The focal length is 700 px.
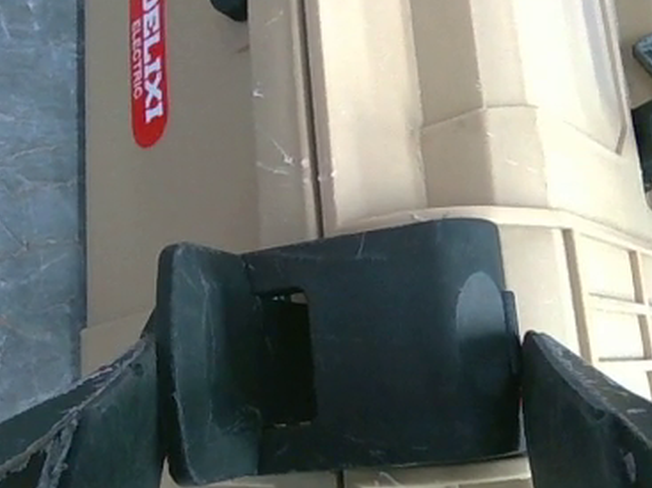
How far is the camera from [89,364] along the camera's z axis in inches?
11.12

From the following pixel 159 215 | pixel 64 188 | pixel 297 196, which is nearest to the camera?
pixel 297 196

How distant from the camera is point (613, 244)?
19.1 centimetres

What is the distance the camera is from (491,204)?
0.164 metres

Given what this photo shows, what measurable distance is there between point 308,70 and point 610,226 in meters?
0.096

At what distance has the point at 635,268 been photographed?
201 mm

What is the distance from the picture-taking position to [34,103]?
0.313 m

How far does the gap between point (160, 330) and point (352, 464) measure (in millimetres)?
46

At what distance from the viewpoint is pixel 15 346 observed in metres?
0.283

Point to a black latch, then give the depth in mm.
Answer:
(366,345), 141 mm

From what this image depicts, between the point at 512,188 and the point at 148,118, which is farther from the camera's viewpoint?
the point at 148,118

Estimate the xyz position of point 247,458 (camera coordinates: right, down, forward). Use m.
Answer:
(-0.016, 0.044, 0.143)

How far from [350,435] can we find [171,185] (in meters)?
0.132

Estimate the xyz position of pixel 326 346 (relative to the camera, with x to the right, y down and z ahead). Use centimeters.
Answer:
(0.0, 2.1, 14.4)

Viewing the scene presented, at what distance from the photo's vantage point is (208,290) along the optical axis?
0.144m

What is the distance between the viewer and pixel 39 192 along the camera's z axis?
30.6cm

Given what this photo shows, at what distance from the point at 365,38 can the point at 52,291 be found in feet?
0.627

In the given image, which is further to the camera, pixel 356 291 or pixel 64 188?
pixel 64 188
